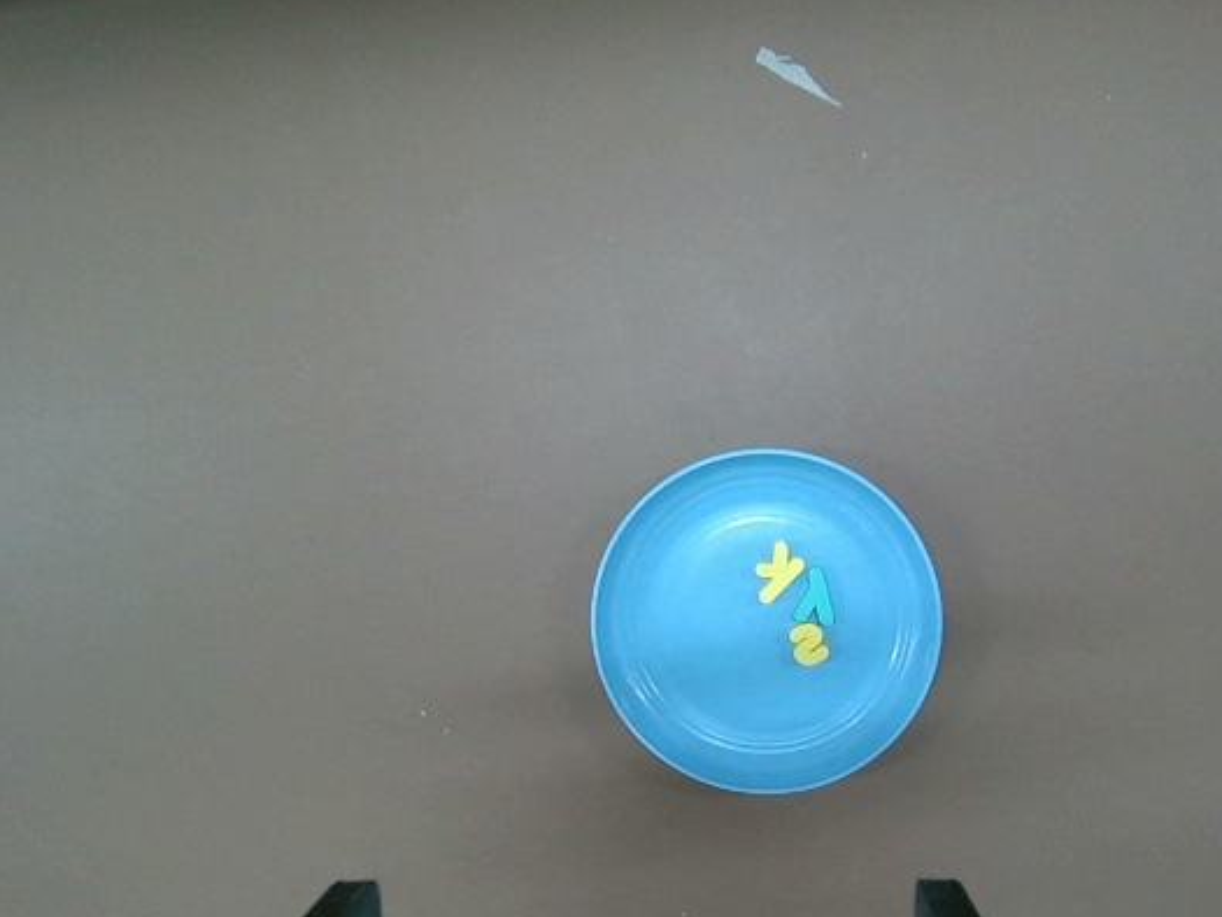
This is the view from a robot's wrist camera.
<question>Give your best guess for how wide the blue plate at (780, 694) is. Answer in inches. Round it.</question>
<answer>Approximately 8 in.</answer>
